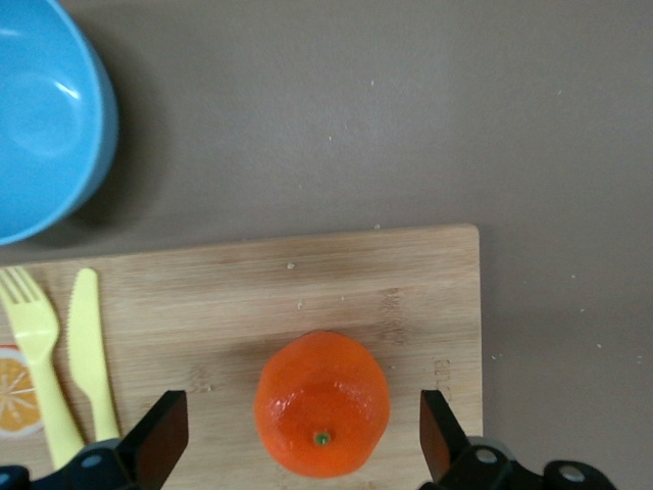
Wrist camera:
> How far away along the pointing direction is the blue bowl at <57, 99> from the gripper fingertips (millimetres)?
67 millimeters
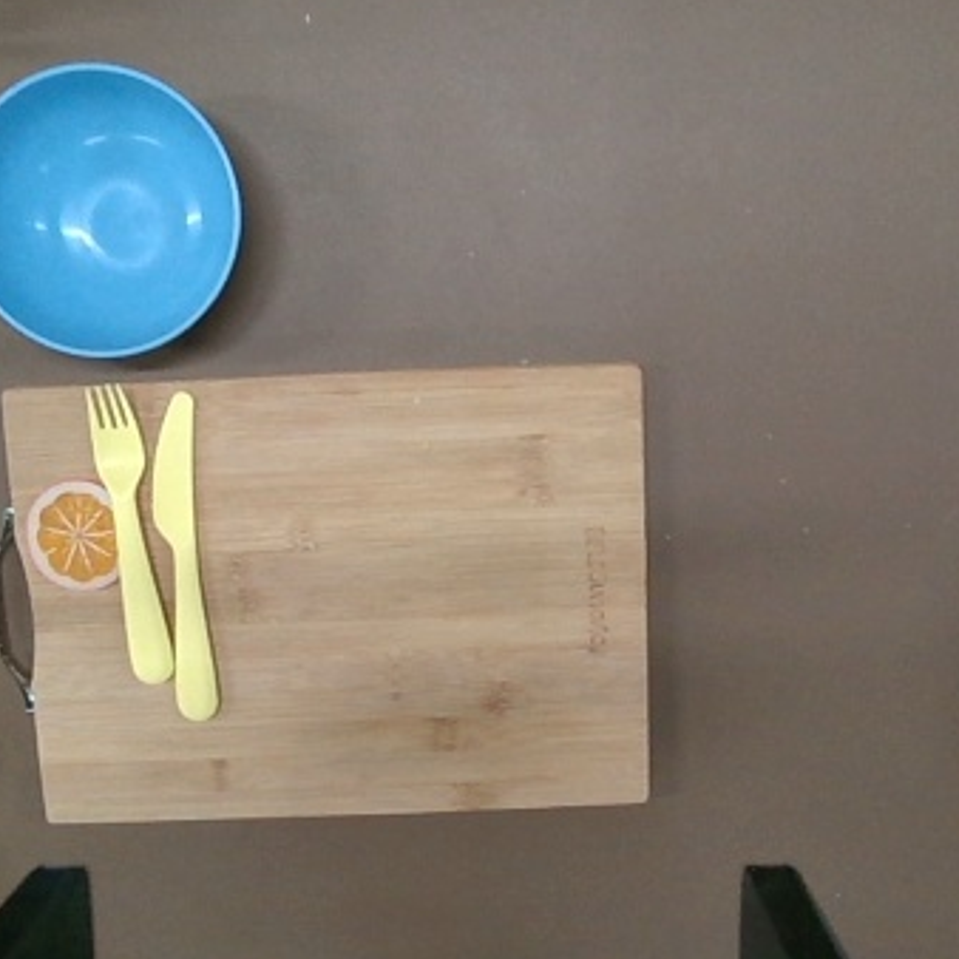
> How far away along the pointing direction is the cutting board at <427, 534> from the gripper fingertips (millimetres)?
409 millimeters
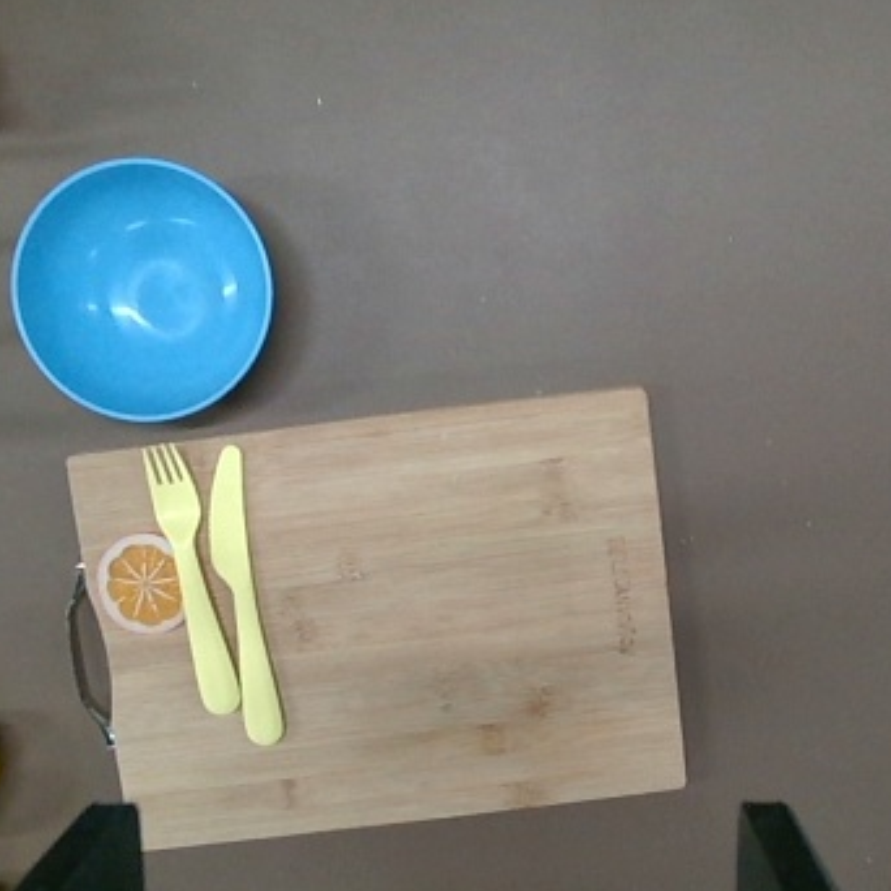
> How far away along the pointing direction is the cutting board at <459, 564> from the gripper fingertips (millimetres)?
407 millimeters
